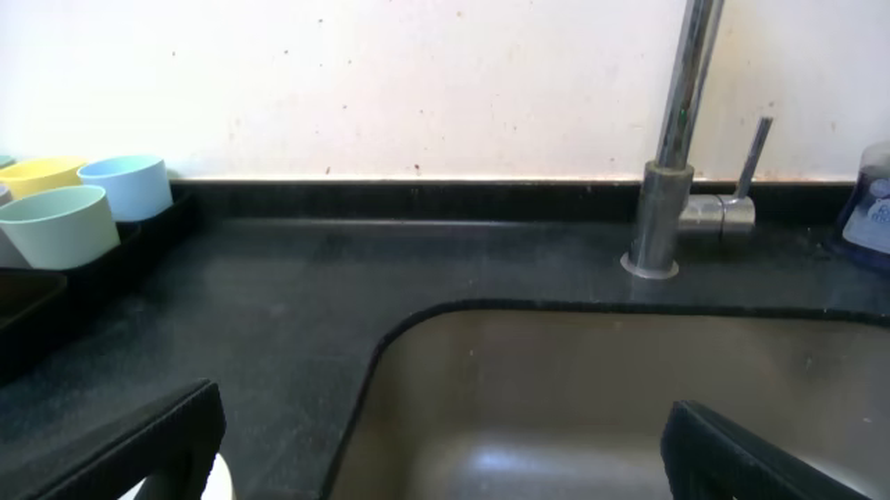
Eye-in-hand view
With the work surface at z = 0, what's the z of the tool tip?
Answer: 14.8 cm.
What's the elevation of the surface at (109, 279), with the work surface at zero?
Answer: 2.0 cm.
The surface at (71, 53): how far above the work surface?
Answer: 18.1 cm.
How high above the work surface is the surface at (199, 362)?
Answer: 0.0 cm.
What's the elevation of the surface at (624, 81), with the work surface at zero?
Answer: 14.0 cm.
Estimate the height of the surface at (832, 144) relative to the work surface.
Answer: 7.6 cm.
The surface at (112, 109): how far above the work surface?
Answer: 12.4 cm.
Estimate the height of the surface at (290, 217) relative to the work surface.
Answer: 0.0 cm.
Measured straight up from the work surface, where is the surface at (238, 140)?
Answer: 8.8 cm.
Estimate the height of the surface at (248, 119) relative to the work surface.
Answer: 11.0 cm.
